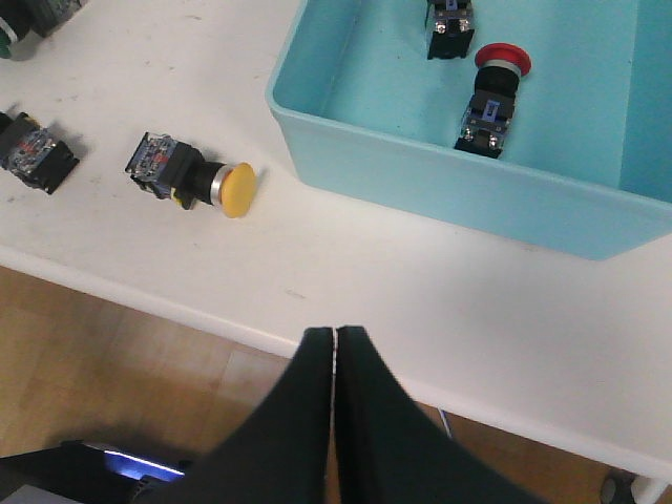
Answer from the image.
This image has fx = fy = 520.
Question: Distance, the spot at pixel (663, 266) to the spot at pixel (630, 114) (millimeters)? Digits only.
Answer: 116

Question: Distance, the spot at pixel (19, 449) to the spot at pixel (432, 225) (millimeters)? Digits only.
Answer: 1050

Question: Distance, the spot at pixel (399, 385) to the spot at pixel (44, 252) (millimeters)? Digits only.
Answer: 351

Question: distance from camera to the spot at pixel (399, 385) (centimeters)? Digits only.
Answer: 8.6

